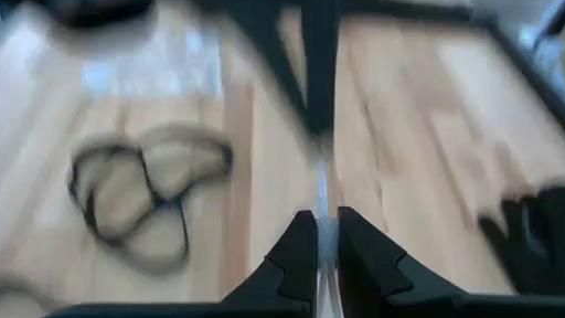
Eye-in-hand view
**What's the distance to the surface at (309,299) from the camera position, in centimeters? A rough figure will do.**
around 6 centimeters

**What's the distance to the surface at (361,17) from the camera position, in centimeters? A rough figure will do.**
around 61 centimeters

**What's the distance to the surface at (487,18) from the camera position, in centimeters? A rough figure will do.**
around 62 centimeters

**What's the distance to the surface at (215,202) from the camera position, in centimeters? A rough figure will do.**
around 33 centimeters

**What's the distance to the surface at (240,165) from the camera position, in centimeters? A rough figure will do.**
around 36 centimeters

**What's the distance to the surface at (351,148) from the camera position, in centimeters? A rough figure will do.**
around 40 centimeters

